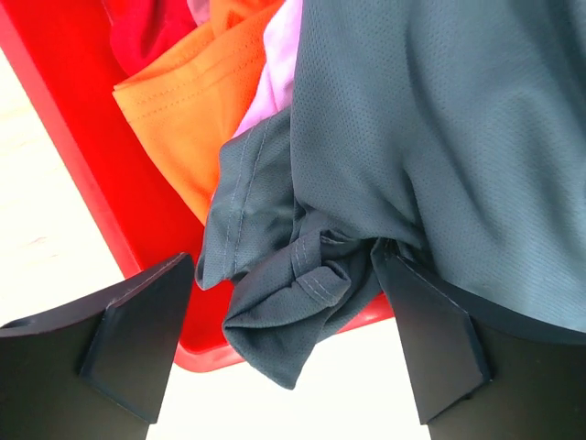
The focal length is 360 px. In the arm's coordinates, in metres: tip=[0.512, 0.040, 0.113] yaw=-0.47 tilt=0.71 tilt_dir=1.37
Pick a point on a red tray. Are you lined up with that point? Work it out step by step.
Red tray: at (53, 41)
Spot straight below the gripper: (287, 262)
Offset right in the picture ≈ -0.128 m
Offset up in the picture ≈ 0.099 m
Picture right, in the arm's axes = (cos(yaw), sin(yaw)) = (cos(-0.47), sin(-0.47)) = (0.892, -0.453)
Picture up, in the arm's axes = (-sin(yaw), cos(yaw)) = (0.453, 0.892)
Move = offset right · picture right + offset up · picture up = -0.128 · (0.892, -0.453) + 0.099 · (0.453, 0.892) = (-0.069, 0.146) m
Goal = tip + move = (0.512, 0.040) + (-0.069, 0.146) = (0.443, 0.186) m
Distance to move = √((-0.069)² + 0.146²) = 0.161 m
Lined up (within 0.02 m)? 0.161 ≥ 0.02, so no
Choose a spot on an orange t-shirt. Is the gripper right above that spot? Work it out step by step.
Orange t-shirt: at (184, 105)
Spot straight below the gripper: (287, 262)
Offset right in the picture ≈ -0.063 m
Offset up in the picture ≈ 0.068 m
Picture right, in the arm's axes = (cos(yaw), sin(yaw)) = (cos(-0.47), sin(-0.47)) = (0.892, -0.453)
Picture up, in the arm's axes = (-sin(yaw), cos(yaw)) = (0.453, 0.892)
Move = offset right · picture right + offset up · picture up = -0.063 · (0.892, -0.453) + 0.068 · (0.453, 0.892) = (-0.025, 0.089) m
Goal = tip + move = (0.512, 0.040) + (-0.025, 0.089) = (0.487, 0.129) m
Distance to move = √((-0.025)² + 0.089²) = 0.092 m
Lined up (within 0.02 m)? 0.092 ≥ 0.02, so no
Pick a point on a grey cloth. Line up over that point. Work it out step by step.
Grey cloth: at (438, 135)
Spot straight below the gripper: (287, 262)
Offset right in the picture ≈ 0.052 m
Offset up in the picture ≈ 0.051 m
Picture right, in the arm's axes = (cos(yaw), sin(yaw)) = (cos(-0.47), sin(-0.47)) = (0.892, -0.453)
Picture up, in the arm's axes = (-sin(yaw), cos(yaw)) = (0.453, 0.892)
Move = offset right · picture right + offset up · picture up = 0.052 · (0.892, -0.453) + 0.051 · (0.453, 0.892) = (0.069, 0.022) m
Goal = tip + move = (0.512, 0.040) + (0.069, 0.022) = (0.581, 0.062) m
Distance to move = √(0.069² + 0.022²) = 0.072 m
Lined up to begin with (within 0.02 m)? 0.072 ≥ 0.02, so no
